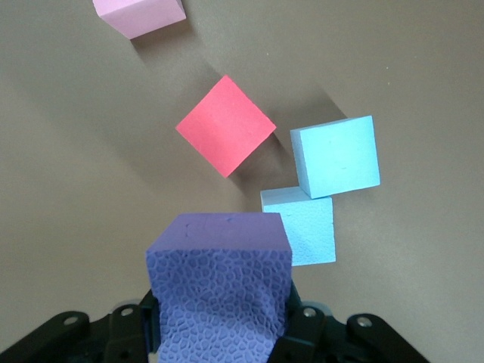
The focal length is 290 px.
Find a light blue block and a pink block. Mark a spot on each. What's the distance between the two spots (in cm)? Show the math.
Light blue block: pixel (335, 153), depth ≈ 24.7 cm
Pink block: pixel (225, 128), depth ≈ 24.4 cm
Offset across the image ≈ 9.4 cm
Depth offset = 24.7 − 24.4 = 0.3 cm
Total distance = √(offset across the image² + depth offset²) = √(9.4² + 0.3²) = 9.4 cm
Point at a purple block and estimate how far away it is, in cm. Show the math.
Location: (219, 266)
Edges: (151, 287), (290, 287)
Size in pixels = 290 − 151 = 139 px
Real size ≈ 6.0 cm
Distance = focal length × real size ÷ size in pixels = 290 × 6.0 ÷ 139 = 12.5 cm
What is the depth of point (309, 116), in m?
0.300
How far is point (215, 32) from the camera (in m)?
0.287
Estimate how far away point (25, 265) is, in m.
0.333
